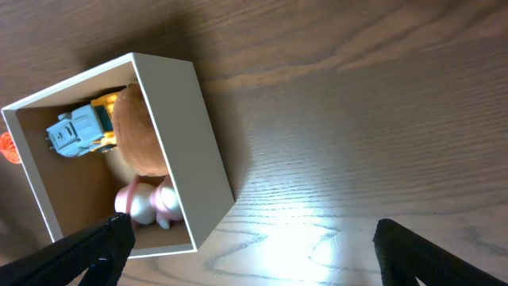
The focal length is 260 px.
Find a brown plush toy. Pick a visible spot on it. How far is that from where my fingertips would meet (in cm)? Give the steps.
Where the fingertips would meet: at (251, 236), depth ~ 9.5 cm
Brown plush toy: at (132, 126), depth ~ 25.2 cm
Ahead = object depth - fingertip depth = 25.2 - 9.5 = 15.7 cm
Right of the fingertips ~ -11.6 cm
Down from the fingertips ~ -5.0 cm
Distance = sqrt(ahead**2 + right**2 + down**2) = sqrt(15.7**2 + (-11.6)**2 + (-5.0)**2) = 20.2 cm
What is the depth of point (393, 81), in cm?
25.6
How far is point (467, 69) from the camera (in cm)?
23.7
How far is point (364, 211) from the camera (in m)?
0.289
